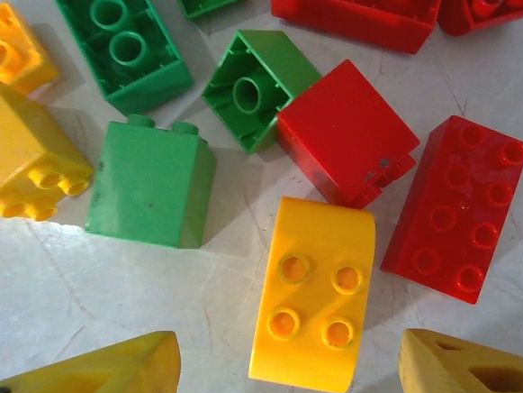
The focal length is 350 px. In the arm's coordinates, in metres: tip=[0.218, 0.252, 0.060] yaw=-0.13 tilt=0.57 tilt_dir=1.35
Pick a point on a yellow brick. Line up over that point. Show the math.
Yellow brick: at (317, 283)
Spot straight below the gripper: (287, 342)
Offset right in the image ≈ 0.009 m
Offset up in the image ≈ 0.016 m
Image right, in the arm's axes = (cos(yaw), sin(yaw)) = (cos(-0.13), sin(-0.13)) = (0.992, -0.130)
Image up, in the arm's axes = (-sin(yaw), cos(yaw)) = (0.130, 0.992)
Move = offset right * image right + offset up * image up = 0.009 * (0.992, -0.130) + 0.016 * (0.130, 0.992) = (0.011, 0.015) m
New position = tip + move = (0.218, 0.252) + (0.011, 0.015) = (0.229, 0.267) m
Length of the move = sqrt(0.011^2 + 0.015^2) = 0.019 m
Already lined up (within 0.02 m)? 0.019 < 0.02, so yes
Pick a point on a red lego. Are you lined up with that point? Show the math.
Red lego: at (445, 239)
Spot straight below the gripper: (287, 342)
Offset right in the image ≈ 0.057 m
Offset up in the image ≈ 0.030 m
Image right, in the arm's axes = (cos(yaw), sin(yaw)) = (cos(-0.13), sin(-0.13)) = (0.992, -0.130)
Image up, in the arm's axes = (-sin(yaw), cos(yaw)) = (0.130, 0.992)
Move = offset right * image right + offset up * image up = 0.057 * (0.992, -0.130) + 0.030 * (0.130, 0.992) = (0.060, 0.022) m
New position = tip + move = (0.218, 0.252) + (0.060, 0.022) = (0.278, 0.274) m
Length of the move = sqrt(0.060^2 + 0.022^2) = 0.064 m
Lined up (within 0.02 m)? 0.064 >= 0.02, so no
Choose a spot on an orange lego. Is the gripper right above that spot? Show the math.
Orange lego: at (27, 67)
Spot straight below the gripper: (287, 342)
Offset right in the image ≈ -0.100 m
Offset up in the image ≈ 0.100 m
Image right, in the arm's axes = (cos(yaw), sin(yaw)) = (cos(-0.13), sin(-0.13)) = (0.992, -0.130)
Image up, in the arm's axes = (-sin(yaw), cos(yaw)) = (0.130, 0.992)
Move = offset right * image right + offset up * image up = -0.100 * (0.992, -0.130) + 0.100 * (0.130, 0.992) = (-0.086, 0.112) m
New position = tip + move = (0.218, 0.252) + (-0.086, 0.112) = (0.132, 0.364) m
Length of the move = sqrt((-0.086)^2 + 0.112^2) = 0.141 m
Lined up (within 0.02 m)? 0.141 >= 0.02, so no
